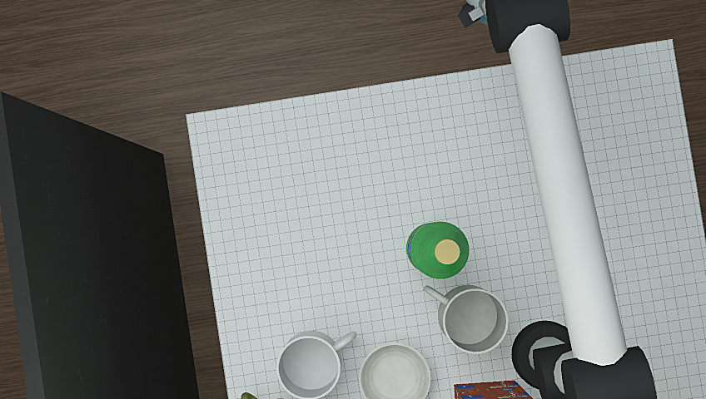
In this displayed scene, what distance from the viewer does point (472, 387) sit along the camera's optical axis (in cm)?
147.7

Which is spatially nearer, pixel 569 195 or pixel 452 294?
pixel 569 195

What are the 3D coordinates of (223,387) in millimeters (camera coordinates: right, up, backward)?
(-271, -394, -2128)

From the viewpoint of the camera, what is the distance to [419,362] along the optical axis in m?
1.51

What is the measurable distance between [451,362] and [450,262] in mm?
342

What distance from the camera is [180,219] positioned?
7.024 feet

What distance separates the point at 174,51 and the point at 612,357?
133.7cm

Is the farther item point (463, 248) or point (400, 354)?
point (400, 354)

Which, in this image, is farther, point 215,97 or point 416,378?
point 215,97

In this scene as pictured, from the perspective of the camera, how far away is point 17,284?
118.5cm

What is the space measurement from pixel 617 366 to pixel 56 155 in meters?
0.78

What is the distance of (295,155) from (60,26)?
87.3cm

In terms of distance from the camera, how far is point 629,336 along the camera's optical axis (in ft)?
4.99

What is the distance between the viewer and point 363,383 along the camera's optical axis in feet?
4.93

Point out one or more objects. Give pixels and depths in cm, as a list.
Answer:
- bottle (438,249): 122.8 cm

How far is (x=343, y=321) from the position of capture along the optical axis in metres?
1.53

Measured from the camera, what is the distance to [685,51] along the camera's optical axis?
2138mm

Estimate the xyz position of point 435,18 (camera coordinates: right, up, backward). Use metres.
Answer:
(0.175, 0.382, -2.147)
